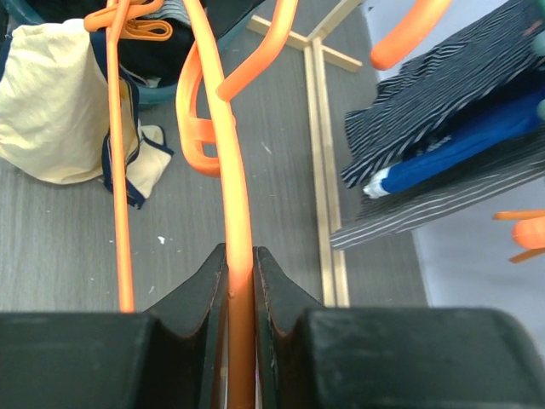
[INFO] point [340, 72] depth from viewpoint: 79.0 cm.
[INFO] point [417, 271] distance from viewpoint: 72.8 cm.
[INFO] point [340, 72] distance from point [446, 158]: 52.5 cm.
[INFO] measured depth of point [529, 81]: 29.6 cm.
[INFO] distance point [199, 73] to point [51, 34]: 17.9 cm.
